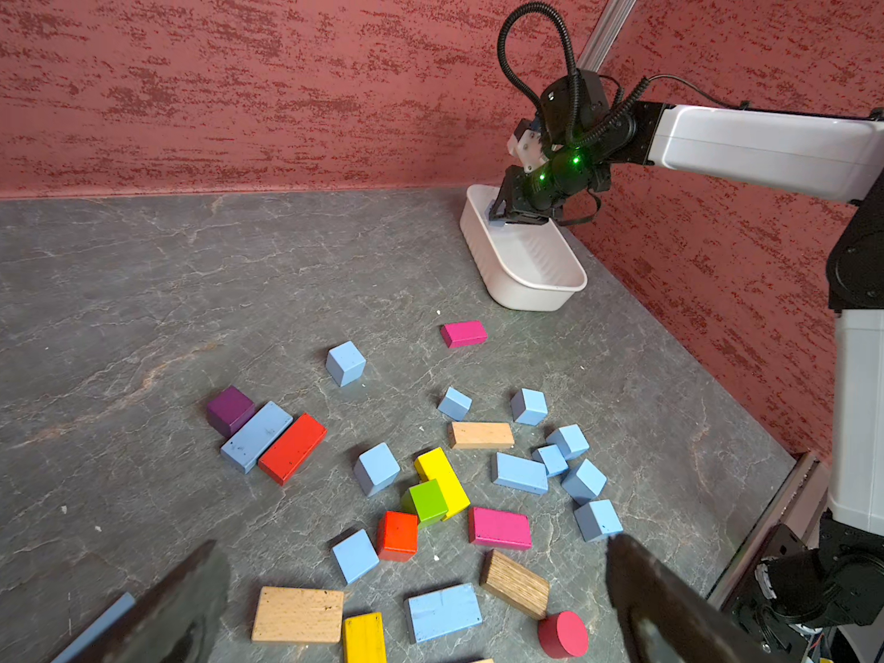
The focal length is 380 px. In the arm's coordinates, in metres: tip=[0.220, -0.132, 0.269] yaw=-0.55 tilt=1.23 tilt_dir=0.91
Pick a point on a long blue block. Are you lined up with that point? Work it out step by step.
Long blue block: pixel (518, 473)
Spot straight below the gripper: (307, 659)
Offset right in the image ≈ 0.195 m
Offset up in the image ≈ 0.152 m
Image right, in the arm's axes = (cos(yaw), sin(yaw)) = (cos(-0.55), sin(-0.55)) = (0.853, -0.523)
Image up, in the arm's axes = (-sin(yaw), cos(yaw)) = (0.523, 0.853)
Move = offset right * image right + offset up * image up = 0.195 * (0.853, -0.523) + 0.152 * (0.523, 0.853) = (0.246, 0.028) m
Goal = tip + move = (0.220, -0.132) + (0.246, 0.028) = (0.466, -0.104) m
Distance to move = sqrt(0.246^2 + 0.028^2) = 0.248 m
Lined up (within 0.02 m)? 0.248 >= 0.02, so no
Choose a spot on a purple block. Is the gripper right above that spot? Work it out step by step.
Purple block: pixel (229, 409)
Spot straight below the gripper: (307, 659)
Offset right in the image ≈ -0.102 m
Offset up in the image ≈ 0.161 m
Image right, in the arm's axes = (cos(yaw), sin(yaw)) = (cos(-0.55), sin(-0.55)) = (0.853, -0.523)
Image up, in the arm's axes = (-sin(yaw), cos(yaw)) = (0.523, 0.853)
Move = offset right * image right + offset up * image up = -0.102 * (0.853, -0.523) + 0.161 * (0.523, 0.853) = (-0.003, 0.191) m
Goal = tip + move = (0.220, -0.132) + (-0.003, 0.191) = (0.217, 0.059) m
Distance to move = sqrt((-0.003)^2 + 0.191^2) = 0.191 m
Lined up (within 0.02 m)? 0.191 >= 0.02, so no
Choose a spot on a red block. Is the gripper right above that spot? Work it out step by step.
Red block: pixel (302, 437)
Spot straight below the gripper: (307, 659)
Offset right in the image ≈ -0.036 m
Offset up in the image ≈ 0.154 m
Image right, in the arm's axes = (cos(yaw), sin(yaw)) = (cos(-0.55), sin(-0.55)) = (0.853, -0.523)
Image up, in the arm's axes = (-sin(yaw), cos(yaw)) = (0.523, 0.853)
Move = offset right * image right + offset up * image up = -0.036 * (0.853, -0.523) + 0.154 * (0.523, 0.853) = (0.050, 0.150) m
Goal = tip + move = (0.220, -0.132) + (0.050, 0.150) = (0.270, 0.018) m
Distance to move = sqrt(0.050^2 + 0.150^2) = 0.158 m
Lined up (within 0.02 m)? 0.158 >= 0.02, so no
